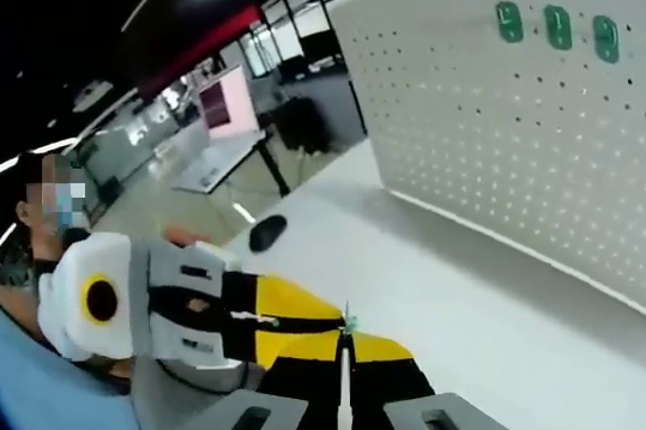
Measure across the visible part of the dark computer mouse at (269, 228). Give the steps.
Actual size: about 9.9 cm
Edge pixels: (250, 249), (282, 216)
Size in pixels = sqrt((282 - 250)^2 + (249 - 216)^2) = 46 px
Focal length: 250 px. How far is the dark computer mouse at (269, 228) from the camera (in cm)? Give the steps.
Distance from the camera = focal length * actual size / size in pixels = 250 * 9.9 / 46 = 53.8 cm
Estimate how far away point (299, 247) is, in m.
0.482
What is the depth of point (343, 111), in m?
2.245
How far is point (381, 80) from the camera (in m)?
0.341
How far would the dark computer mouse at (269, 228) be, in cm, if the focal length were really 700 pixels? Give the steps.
Distance from the camera = focal length * actual size / size in pixels = 700 * 9.9 / 46 = 150.7 cm
